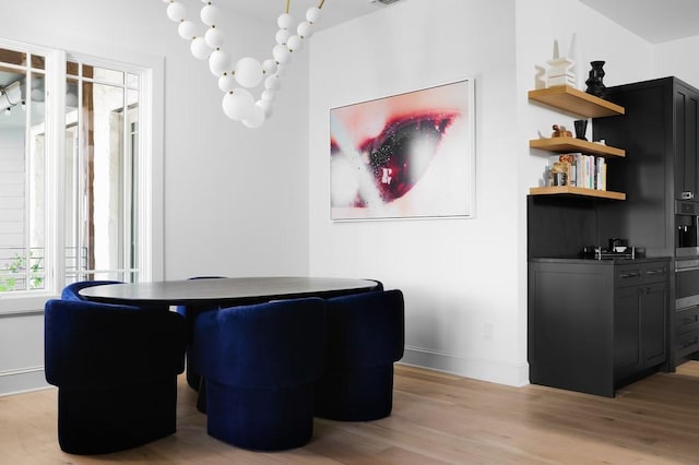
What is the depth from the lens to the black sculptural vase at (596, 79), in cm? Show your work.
Edges: (596, 60), (596, 97)
True size across the view ≈ 26.0 cm
Size in pixels = 97 - 60 = 37 px
Focal length ≈ 630 px
Distance from the camera = focal length * true size / size in pixels = 630 * 26.0 / 37 = 442.7 cm
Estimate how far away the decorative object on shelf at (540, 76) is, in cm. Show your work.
Edges: (540, 65), (539, 88)
True size across the view ≈ 15.9 cm
Size in pixels = sqrt((540 - 539)^2 + (88 - 65)^2) = 23 px
Distance from the camera = focal length * true size / size in pixels = 630 * 15.9 / 23 = 435.5 cm
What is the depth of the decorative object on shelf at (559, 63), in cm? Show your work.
Edges: (556, 40), (557, 86)
True size across the view ≈ 30.2 cm
Size in pixels = sqrt((557 - 556)^2 + (86 - 40)^2) = 46 px
Distance from the camera = focal length * true size / size in pixels = 630 * 30.2 / 46 = 413.6 cm
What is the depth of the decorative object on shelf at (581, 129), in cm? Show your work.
Edges: (581, 119), (579, 139)
True size across the view ≈ 14.3 cm
Size in pixels = sqrt((581 - 579)^2 + (139 - 119)^2) = 20 px
Distance from the camera = focal length * true size / size in pixels = 630 * 14.3 / 20 = 450.4 cm
